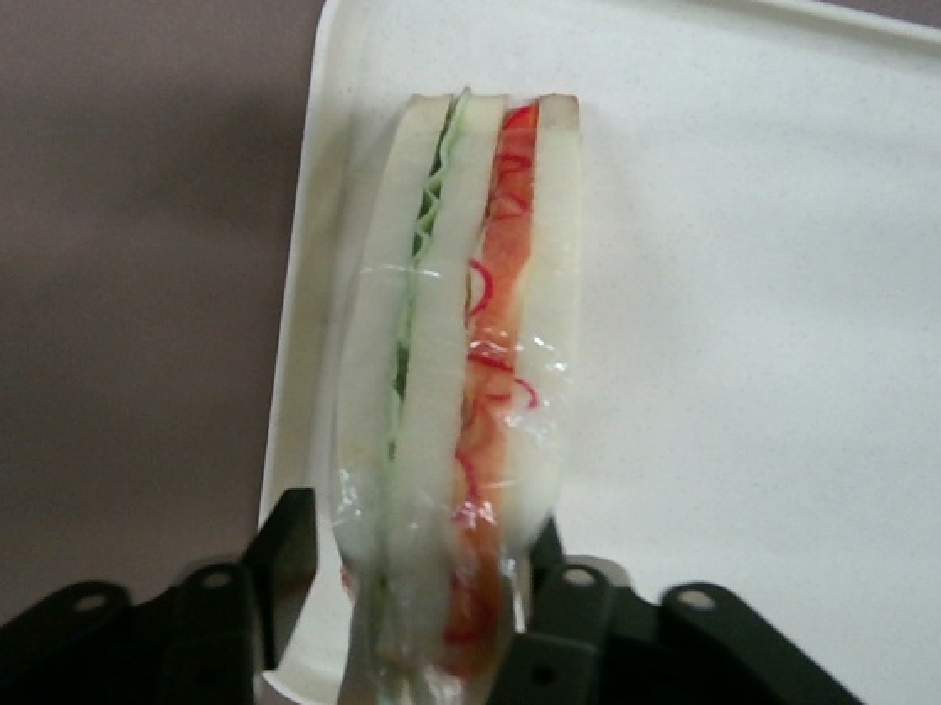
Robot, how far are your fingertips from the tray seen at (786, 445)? About 12.9 centimeters from the tray.
